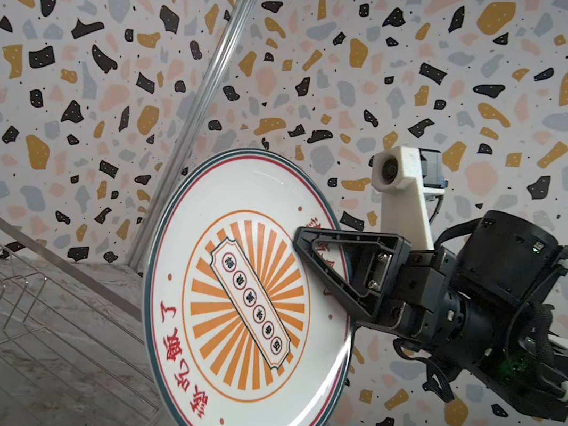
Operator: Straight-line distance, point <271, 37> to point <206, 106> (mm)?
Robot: 214 millimeters
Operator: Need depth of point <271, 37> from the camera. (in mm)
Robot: 920 millimeters
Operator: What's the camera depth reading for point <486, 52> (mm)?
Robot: 817 millimeters
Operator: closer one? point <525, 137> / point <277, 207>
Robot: point <277, 207>
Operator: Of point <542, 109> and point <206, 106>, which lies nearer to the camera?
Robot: point <542, 109>
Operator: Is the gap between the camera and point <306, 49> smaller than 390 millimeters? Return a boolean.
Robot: false
